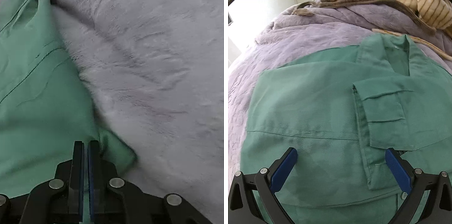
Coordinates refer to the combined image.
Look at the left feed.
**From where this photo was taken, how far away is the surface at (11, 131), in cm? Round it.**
13

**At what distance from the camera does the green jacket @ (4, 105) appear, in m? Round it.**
0.13

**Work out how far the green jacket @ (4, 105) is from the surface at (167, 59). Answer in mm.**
127

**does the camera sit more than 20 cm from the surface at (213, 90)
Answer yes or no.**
No

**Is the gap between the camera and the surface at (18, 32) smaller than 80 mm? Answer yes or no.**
No

